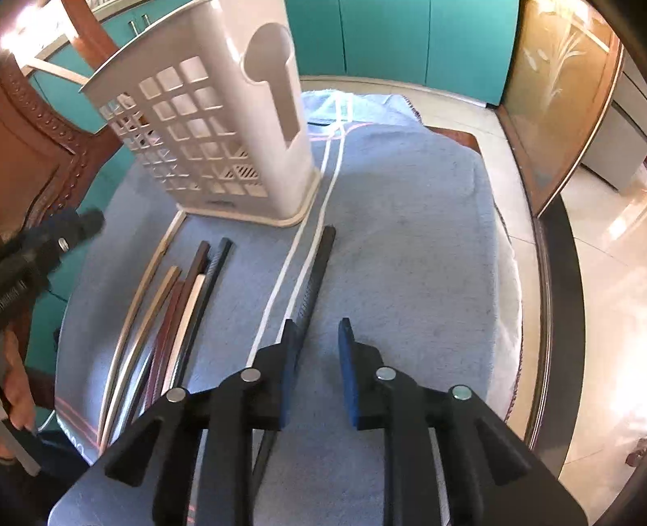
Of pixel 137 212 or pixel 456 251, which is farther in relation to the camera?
pixel 137 212

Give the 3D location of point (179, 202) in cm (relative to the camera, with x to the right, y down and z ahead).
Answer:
(-12.4, -5.2, 18.7)

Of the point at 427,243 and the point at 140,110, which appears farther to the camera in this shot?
the point at 427,243

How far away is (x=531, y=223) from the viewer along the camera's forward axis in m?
0.629

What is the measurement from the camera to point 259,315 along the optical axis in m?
0.149

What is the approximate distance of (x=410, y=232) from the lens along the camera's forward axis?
15.2cm

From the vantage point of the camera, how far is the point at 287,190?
154 mm

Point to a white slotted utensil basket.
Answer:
[209, 133]

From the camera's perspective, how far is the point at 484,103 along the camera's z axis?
91.3cm

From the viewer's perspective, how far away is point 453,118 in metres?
0.891

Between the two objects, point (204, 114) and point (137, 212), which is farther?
point (137, 212)

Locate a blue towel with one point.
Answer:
[404, 244]

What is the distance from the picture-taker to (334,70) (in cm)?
104.0

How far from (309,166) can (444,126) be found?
1.003 meters

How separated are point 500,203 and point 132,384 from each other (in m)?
0.961

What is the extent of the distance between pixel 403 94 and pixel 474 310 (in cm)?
126.3

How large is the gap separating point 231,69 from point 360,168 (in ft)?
0.414

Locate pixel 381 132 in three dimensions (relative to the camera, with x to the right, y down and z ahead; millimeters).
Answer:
(50, -111, 190)

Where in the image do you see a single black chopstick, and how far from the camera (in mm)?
[319,268], 154 mm

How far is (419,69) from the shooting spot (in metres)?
0.897
